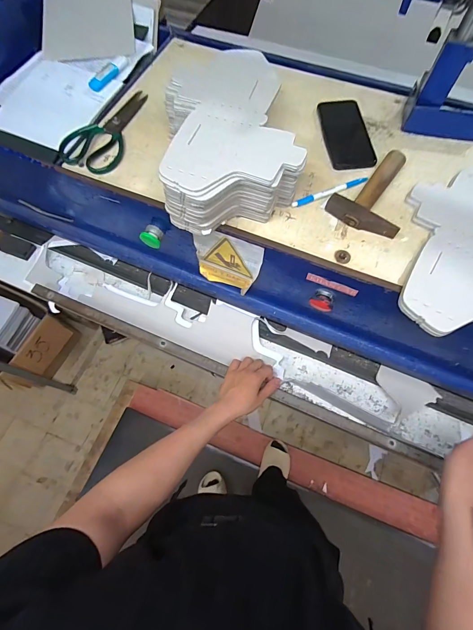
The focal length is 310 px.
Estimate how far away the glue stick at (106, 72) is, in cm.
62.6
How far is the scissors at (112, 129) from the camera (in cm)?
56.8
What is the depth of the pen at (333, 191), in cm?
51.2
